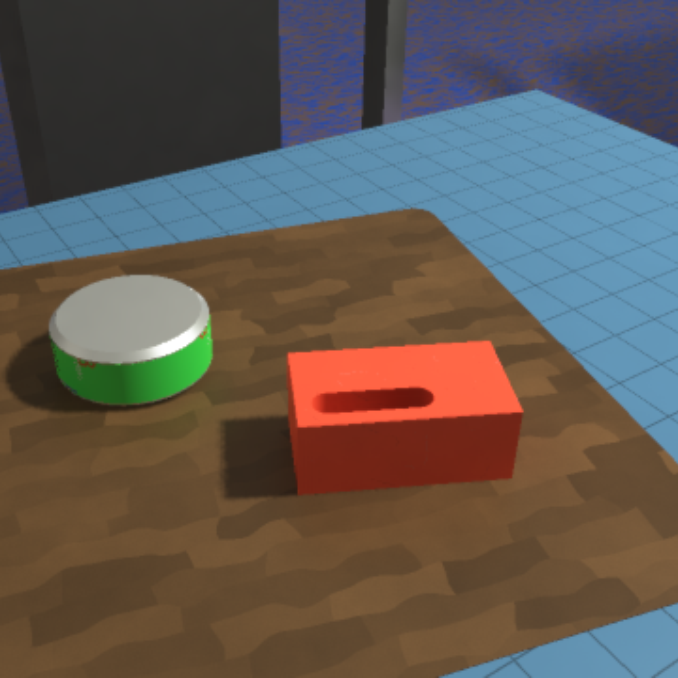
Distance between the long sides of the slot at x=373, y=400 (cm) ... 1.5 cm
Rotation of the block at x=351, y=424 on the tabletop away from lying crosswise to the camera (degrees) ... 7 degrees
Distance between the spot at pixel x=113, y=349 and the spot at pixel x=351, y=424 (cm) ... 13.5 cm
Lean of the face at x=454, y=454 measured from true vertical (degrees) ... 0 degrees
